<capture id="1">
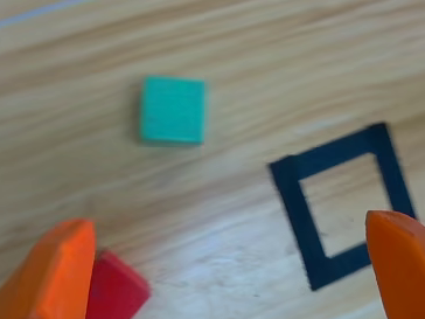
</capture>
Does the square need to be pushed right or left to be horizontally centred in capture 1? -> Left.
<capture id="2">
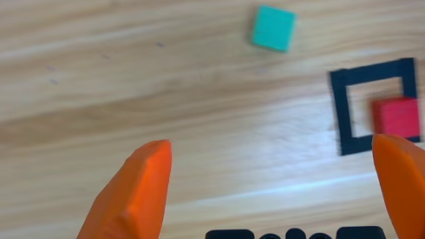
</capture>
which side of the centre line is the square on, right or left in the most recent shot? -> Right.
